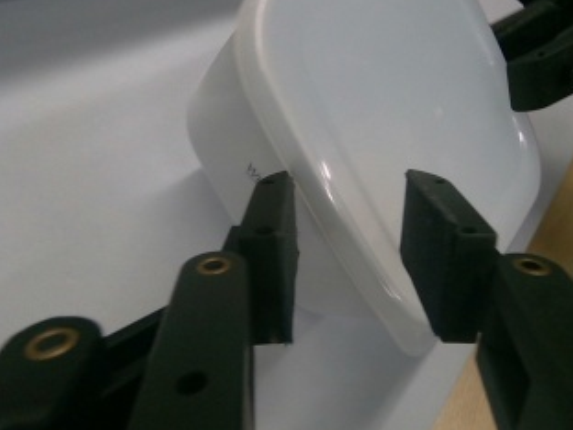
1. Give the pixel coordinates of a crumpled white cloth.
Not in frame
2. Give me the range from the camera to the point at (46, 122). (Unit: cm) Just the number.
16.8
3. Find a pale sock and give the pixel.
Not in frame
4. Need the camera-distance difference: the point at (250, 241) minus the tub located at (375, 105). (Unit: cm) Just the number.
-6.8
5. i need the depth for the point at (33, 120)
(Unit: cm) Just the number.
16.6
